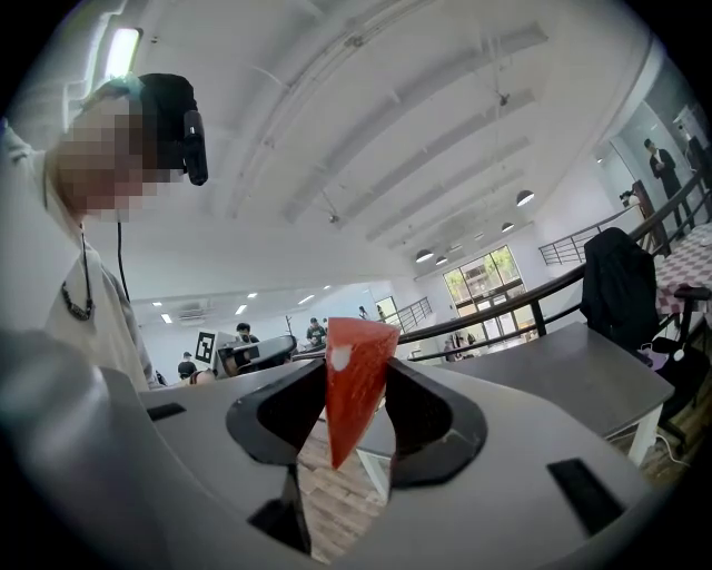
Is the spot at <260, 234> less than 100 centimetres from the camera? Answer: No.
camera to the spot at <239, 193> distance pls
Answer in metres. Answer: Approx. 2.045 metres.
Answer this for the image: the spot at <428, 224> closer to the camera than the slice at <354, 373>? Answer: No.
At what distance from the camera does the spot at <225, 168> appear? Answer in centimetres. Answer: Approx. 166.3 centimetres.
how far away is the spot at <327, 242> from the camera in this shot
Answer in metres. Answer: Approx. 4.303 metres.
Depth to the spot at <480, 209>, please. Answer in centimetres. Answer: Approx. 513.5 centimetres.
